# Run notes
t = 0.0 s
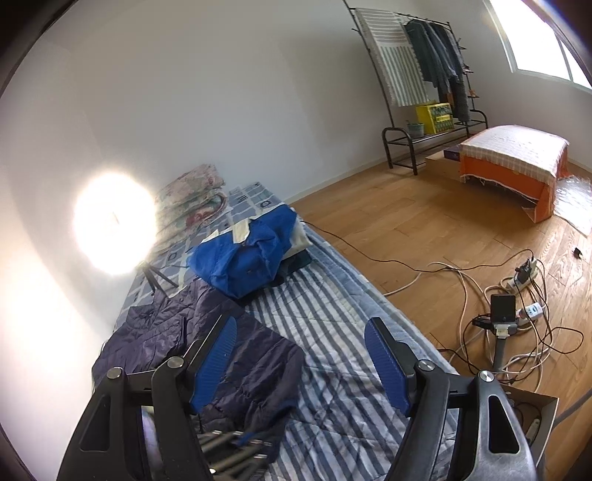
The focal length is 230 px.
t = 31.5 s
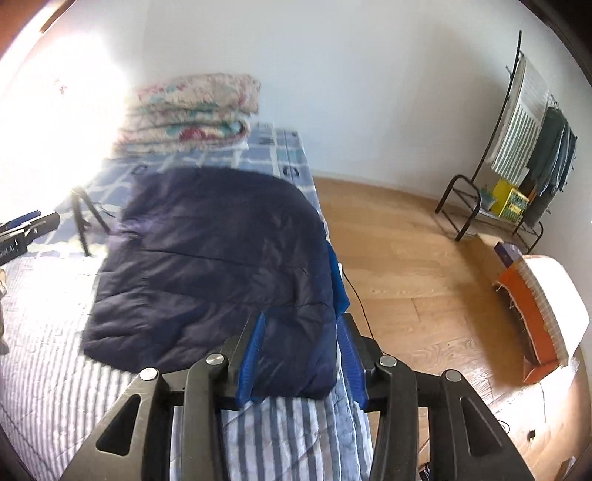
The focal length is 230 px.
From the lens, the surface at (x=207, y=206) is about 28 cm away.
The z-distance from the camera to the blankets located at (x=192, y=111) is 70 cm.
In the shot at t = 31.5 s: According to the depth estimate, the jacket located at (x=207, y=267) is 23 cm from the camera.
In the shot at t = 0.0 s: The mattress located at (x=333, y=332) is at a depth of 43 cm.
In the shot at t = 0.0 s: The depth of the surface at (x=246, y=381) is 38 cm.
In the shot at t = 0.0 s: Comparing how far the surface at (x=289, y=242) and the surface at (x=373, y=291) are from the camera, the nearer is the surface at (x=373, y=291).
